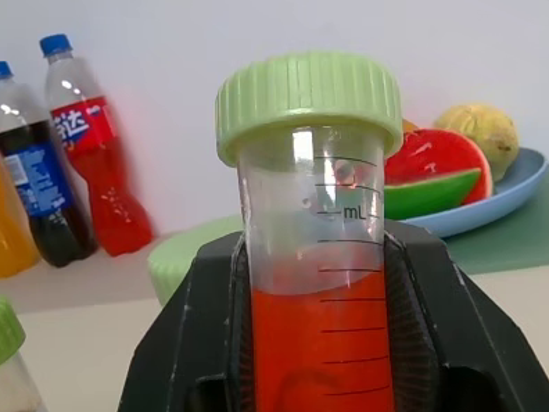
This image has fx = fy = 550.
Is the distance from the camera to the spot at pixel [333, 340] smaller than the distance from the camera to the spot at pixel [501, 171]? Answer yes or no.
Yes.
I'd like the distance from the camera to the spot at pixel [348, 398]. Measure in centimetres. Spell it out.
Nine centimetres.
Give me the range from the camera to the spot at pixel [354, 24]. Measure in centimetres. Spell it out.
Fifty-four centimetres.
